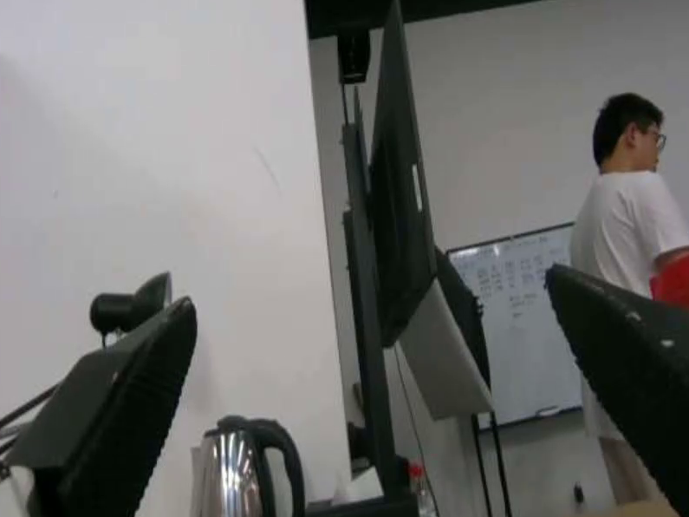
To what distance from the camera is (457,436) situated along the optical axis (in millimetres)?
2834

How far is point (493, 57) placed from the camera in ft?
10.93

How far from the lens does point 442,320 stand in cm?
192.1

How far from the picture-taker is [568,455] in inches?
110.29

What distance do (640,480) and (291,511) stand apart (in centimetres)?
103.1

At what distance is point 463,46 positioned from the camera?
3.37m

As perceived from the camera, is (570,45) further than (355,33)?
Yes

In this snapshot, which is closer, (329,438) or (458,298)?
(329,438)

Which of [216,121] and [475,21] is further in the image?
[475,21]

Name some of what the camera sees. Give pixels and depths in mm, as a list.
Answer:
- kettle (243, 496): 794 mm

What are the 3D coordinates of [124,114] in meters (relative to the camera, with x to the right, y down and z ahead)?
(-0.581, -0.285, 1.089)

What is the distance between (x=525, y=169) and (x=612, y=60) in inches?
38.75

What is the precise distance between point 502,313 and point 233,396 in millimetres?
2355

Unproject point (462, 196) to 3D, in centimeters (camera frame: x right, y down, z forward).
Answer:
(86.6, -33.9, 311.5)

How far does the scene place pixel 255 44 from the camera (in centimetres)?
111.5

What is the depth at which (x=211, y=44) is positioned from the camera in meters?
1.12

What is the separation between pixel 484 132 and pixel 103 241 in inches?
111.04

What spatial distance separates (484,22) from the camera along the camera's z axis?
3406mm
